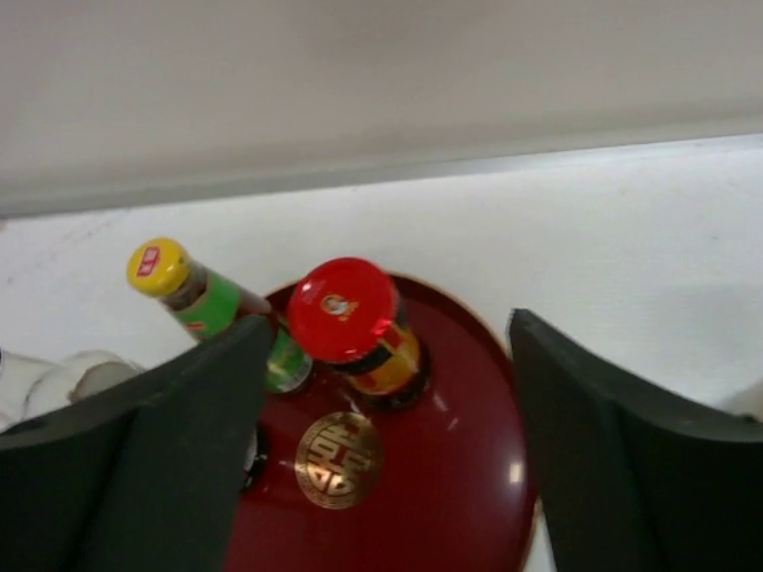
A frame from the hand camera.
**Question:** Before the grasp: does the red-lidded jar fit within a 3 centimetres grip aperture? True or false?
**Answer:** false

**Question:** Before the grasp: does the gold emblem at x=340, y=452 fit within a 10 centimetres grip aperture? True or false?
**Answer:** true

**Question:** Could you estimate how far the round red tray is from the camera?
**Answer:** 37 centimetres

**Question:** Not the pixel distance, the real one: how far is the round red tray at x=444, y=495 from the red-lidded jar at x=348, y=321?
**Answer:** 16 centimetres

